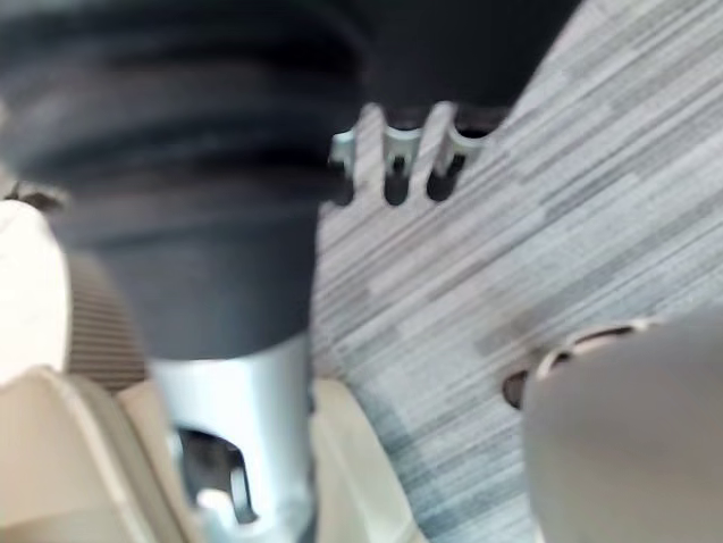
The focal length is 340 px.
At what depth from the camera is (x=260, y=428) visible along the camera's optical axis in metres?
0.06

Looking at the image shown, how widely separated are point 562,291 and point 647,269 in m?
0.12

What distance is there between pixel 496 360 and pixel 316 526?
51.6 cm

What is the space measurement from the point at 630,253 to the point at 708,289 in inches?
4.23

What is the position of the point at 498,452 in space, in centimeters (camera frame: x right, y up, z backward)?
(21.3, -28.2, -52.8)

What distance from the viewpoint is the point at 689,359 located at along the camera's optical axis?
173 millimetres

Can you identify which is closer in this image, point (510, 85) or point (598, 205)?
point (510, 85)

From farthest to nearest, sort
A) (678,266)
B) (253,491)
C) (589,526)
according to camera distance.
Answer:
(678,266) → (589,526) → (253,491)

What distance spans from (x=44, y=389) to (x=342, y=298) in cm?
51.2

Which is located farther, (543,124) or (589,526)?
(543,124)

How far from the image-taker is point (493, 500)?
0.51 m

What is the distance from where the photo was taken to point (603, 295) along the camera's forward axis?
1.770ft

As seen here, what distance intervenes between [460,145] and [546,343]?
53.8 centimetres

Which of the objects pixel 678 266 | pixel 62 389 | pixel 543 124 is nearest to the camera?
pixel 62 389

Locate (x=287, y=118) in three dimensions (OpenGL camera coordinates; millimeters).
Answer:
(-11, 22, -50)

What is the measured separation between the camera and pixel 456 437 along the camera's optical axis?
55.2 cm

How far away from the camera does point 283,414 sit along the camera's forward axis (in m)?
0.06

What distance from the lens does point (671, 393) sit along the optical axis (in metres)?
0.17

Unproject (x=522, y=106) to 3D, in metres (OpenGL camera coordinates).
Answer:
(0.297, 0.306, -0.655)

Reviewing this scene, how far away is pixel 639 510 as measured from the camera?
0.492 feet

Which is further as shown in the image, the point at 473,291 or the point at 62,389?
the point at 473,291

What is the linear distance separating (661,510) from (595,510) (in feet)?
0.10

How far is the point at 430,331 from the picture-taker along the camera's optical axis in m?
0.61
